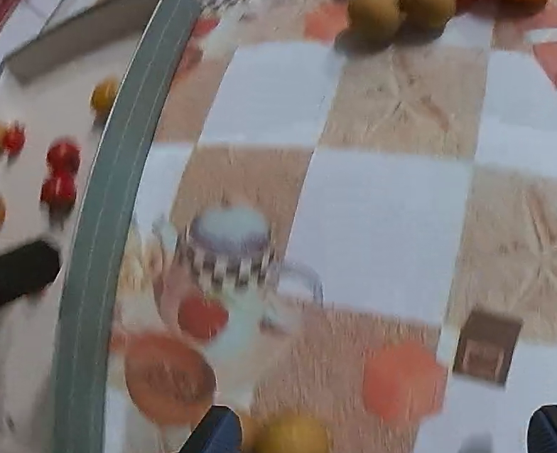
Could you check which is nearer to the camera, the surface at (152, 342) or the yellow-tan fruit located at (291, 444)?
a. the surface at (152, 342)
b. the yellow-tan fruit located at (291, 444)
b
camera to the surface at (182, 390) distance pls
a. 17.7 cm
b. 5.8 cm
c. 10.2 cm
a
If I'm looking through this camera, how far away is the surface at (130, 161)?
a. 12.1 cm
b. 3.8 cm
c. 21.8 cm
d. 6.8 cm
c
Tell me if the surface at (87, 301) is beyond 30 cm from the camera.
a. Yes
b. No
b
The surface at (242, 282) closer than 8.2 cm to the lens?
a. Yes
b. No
b
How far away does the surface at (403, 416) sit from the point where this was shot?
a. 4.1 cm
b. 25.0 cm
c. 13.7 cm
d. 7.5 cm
c
